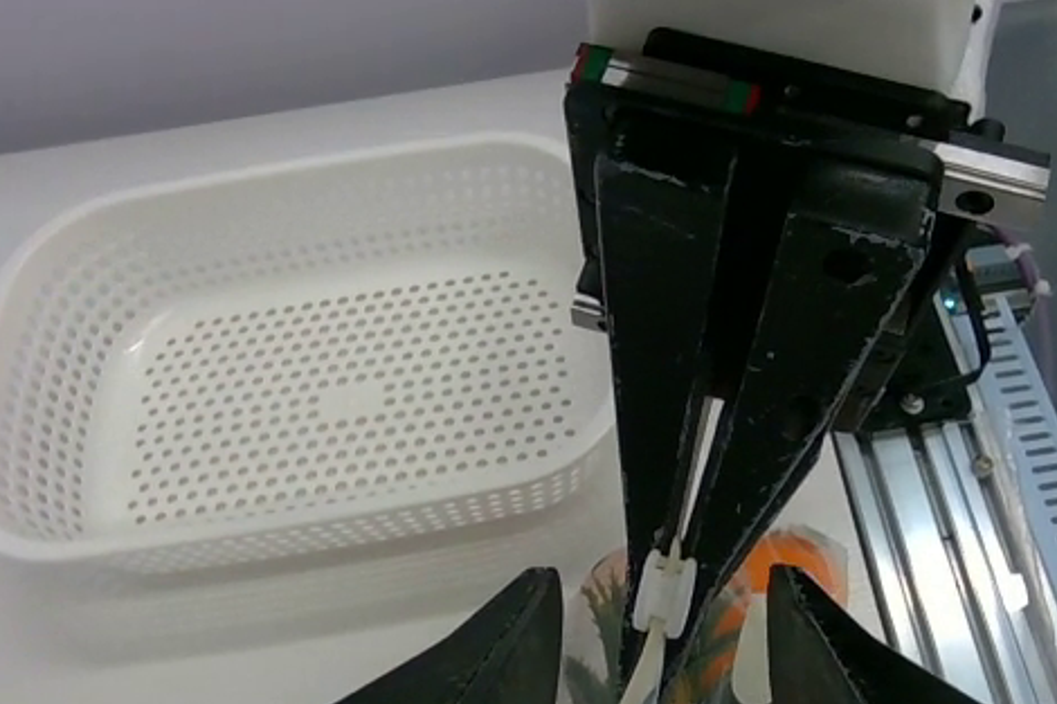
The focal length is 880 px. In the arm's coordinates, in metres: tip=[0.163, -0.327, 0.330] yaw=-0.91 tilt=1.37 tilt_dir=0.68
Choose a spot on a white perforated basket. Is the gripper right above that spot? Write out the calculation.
White perforated basket: at (264, 531)
Spot straight below the gripper: (678, 661)
Gap right in the image ≈ -0.211 m
Gap up in the image ≈ 0.120 m
Image right, in the arm's axes = (cos(yaw), sin(yaw)) = (cos(-0.91), sin(-0.91)) = (0.614, -0.790)
Image up, in the arm's axes = (-sin(yaw), cos(yaw)) = (0.790, 0.614)
Move = gap right × image right + gap up × image up = -0.211 × (0.614, -0.790) + 0.120 × (0.790, 0.614) = (-0.035, 0.240) m
New position = tip + move = (0.163, -0.327) + (-0.035, 0.240) = (0.128, -0.087) m
Distance to move = √((-0.035)² + 0.240²) = 0.243 m
Lined up (within 0.02 m)? 0.243 ≥ 0.02, so no
